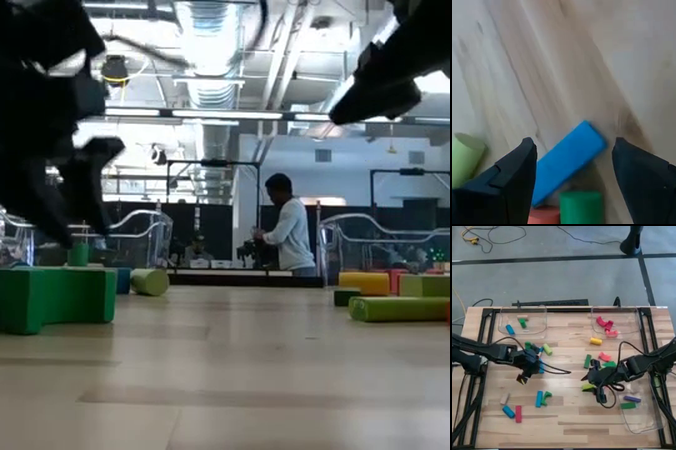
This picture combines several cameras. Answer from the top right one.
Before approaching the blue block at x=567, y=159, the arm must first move 1 mm to the left and 28 mm down.
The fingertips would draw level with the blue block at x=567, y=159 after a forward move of 34 mm.
